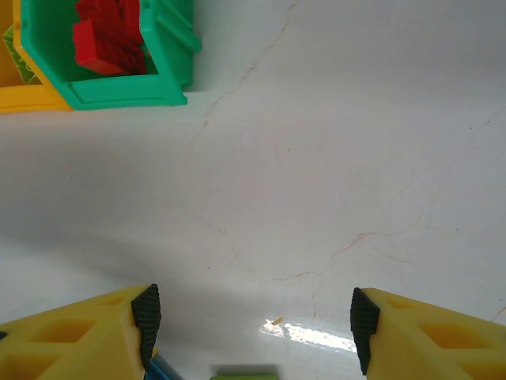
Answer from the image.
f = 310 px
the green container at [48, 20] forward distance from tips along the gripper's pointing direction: 22.0 cm
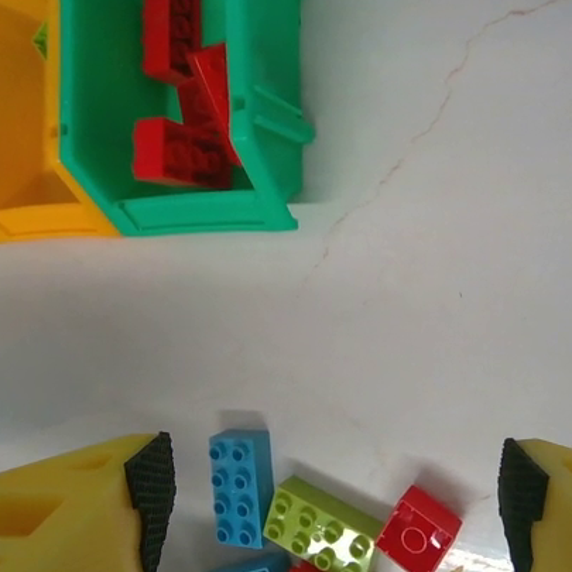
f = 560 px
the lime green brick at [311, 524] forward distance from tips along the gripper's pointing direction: 13.5 cm
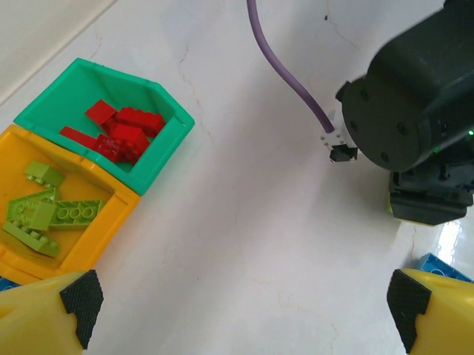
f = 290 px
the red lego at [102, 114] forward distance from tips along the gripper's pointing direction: 32.7 cm
